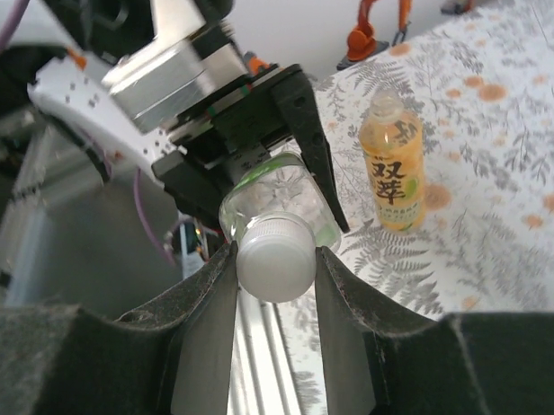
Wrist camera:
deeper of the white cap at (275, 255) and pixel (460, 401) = the white cap at (275, 255)
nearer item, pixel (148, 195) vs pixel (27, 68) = pixel (27, 68)
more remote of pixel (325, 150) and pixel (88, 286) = pixel (88, 286)
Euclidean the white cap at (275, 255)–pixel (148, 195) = 63.2 cm
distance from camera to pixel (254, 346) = 45.7 cm
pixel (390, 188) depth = 38.9 cm
